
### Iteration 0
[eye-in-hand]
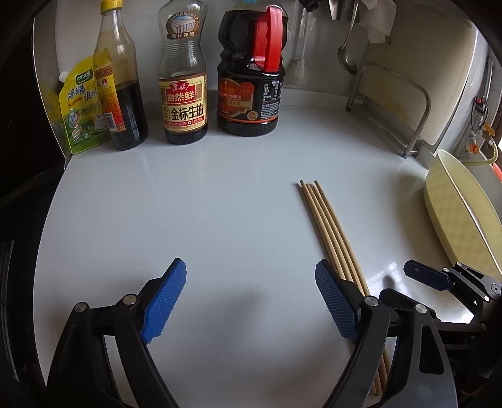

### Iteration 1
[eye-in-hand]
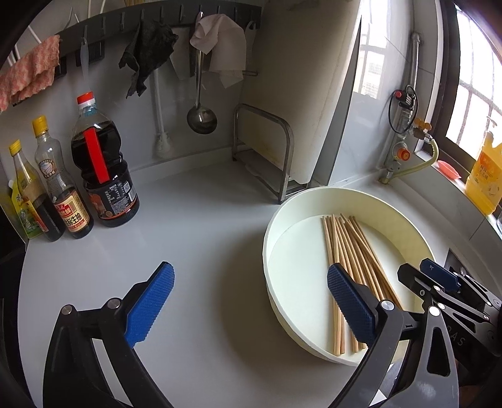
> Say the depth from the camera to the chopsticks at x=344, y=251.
From the lens, the chopsticks at x=344, y=251 are about 277 mm away.
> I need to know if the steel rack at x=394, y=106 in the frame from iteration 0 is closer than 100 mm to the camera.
No.
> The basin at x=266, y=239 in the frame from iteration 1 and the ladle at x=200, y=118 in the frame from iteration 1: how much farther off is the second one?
From the viewpoint, the ladle at x=200, y=118 in the frame from iteration 1 is farther than the basin at x=266, y=239 in the frame from iteration 1 by approximately 143 mm.
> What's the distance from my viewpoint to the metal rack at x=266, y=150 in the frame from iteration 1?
The distance between the camera and the metal rack at x=266, y=150 in the frame from iteration 1 comes out to 393 mm.
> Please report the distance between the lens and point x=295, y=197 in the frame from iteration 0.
The depth of point x=295, y=197 in the frame from iteration 0 is 209 mm.
